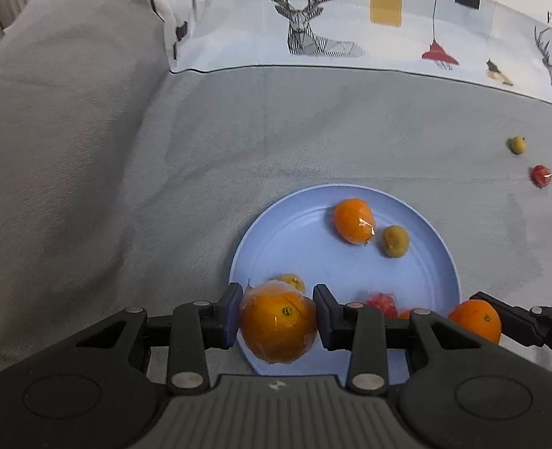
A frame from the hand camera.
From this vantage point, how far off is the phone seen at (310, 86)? This photo doesn't show any phone.
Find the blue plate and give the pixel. (297, 230)
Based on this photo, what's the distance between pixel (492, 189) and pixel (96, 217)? 428 mm.
